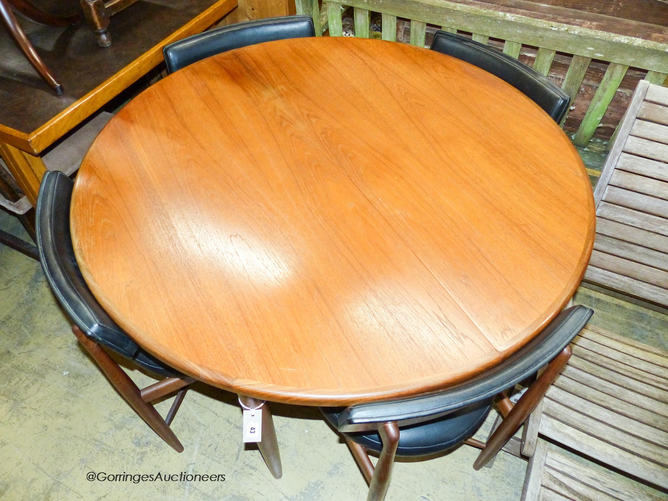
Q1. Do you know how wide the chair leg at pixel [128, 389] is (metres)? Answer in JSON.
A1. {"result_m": 0.04}

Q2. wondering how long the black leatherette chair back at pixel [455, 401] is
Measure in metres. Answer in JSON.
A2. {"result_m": 0.52}

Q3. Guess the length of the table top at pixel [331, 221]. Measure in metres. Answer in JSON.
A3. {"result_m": 1.21}

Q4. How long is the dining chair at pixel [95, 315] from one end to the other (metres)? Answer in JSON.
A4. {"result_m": 0.67}

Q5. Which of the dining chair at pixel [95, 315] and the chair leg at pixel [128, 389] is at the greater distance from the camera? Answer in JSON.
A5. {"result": "chair leg"}

